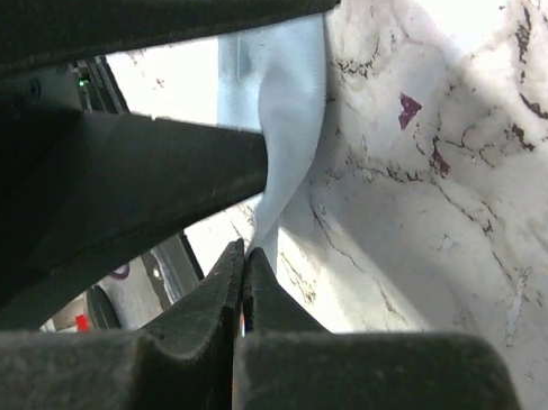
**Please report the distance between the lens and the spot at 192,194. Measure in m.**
0.120m.

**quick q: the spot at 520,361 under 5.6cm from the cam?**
Nope.

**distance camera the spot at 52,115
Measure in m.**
0.132m.

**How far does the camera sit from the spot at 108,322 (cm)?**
70.5cm.

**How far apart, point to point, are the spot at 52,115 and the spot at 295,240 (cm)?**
10.4cm.

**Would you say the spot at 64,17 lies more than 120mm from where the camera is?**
Nope.

